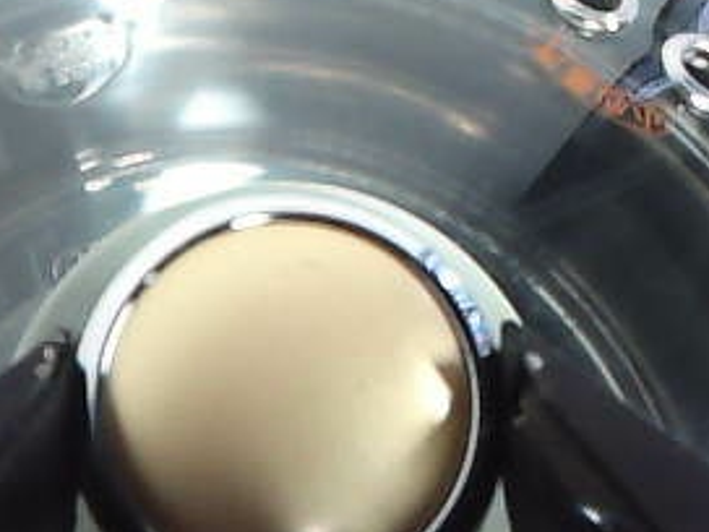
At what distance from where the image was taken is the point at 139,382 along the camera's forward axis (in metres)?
0.113

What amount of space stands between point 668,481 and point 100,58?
0.511 ft

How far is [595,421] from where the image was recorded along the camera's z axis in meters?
0.109

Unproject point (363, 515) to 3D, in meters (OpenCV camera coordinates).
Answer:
(0.001, 0.022, 0.110)

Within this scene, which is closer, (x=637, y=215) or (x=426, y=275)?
(x=426, y=275)

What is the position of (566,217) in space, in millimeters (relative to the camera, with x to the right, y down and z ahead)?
(40, -9, 228)

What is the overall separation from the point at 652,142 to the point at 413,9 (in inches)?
1.98

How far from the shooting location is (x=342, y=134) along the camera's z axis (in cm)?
23.2

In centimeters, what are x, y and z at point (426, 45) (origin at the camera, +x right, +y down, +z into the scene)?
(1.4, -4.2, 22.4)

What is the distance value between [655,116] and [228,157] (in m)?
0.082

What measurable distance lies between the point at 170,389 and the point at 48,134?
12.7cm

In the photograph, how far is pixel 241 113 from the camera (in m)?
0.232

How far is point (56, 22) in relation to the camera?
0.219 metres

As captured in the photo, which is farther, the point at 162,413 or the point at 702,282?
the point at 702,282

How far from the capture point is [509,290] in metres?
0.234

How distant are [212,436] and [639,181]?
0.428 ft

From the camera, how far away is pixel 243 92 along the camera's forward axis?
0.230 meters

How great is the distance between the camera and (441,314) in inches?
4.63

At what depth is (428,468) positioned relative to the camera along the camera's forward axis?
0.112 m

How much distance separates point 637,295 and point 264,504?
133 millimetres
